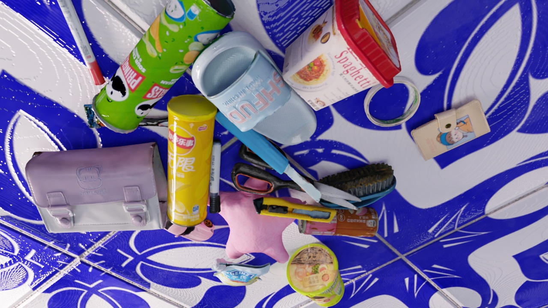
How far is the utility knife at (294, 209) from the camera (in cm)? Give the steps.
Opposite edges: (253, 204), (335, 214)
Physical size parallel to the image plane ≈ 14.3 cm
Size in pixels = √((335 - 253)² + (214 - 204)²) = 83 px
Focal length ≈ 390 px
Distance from the camera = focal length · physical size / size in pixels = 390 · 14.3 / 83 = 67.2 cm
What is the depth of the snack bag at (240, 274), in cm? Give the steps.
Opposite edges: (212, 267), (267, 272)
Physical size parallel to the image plane ≈ 11.4 cm
Size in pixels = √((267 - 212)² + (272 - 267)²) = 55 px
Distance from the camera = focal length · physical size / size in pixels = 390 · 11.4 / 55 = 80.8 cm
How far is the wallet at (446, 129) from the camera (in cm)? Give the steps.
Opposite edges: (415, 143), (484, 112)
Physical size parallel to the image plane ≈ 12.5 cm
Size in pixels = √((484 - 415)² + (143 - 112)²) = 76 px
Distance from the camera = focal length · physical size / size in pixels = 390 · 12.5 / 76 = 64.1 cm
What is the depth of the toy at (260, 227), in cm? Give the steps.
Opposite edges: (251, 178), (251, 253)
Physical size parallel to the image plane ≈ 13.8 cm
Size in pixels = 253 - 178 = 75 px
Distance from the camera = focal length · physical size / size in pixels = 390 · 13.8 / 75 = 71.8 cm
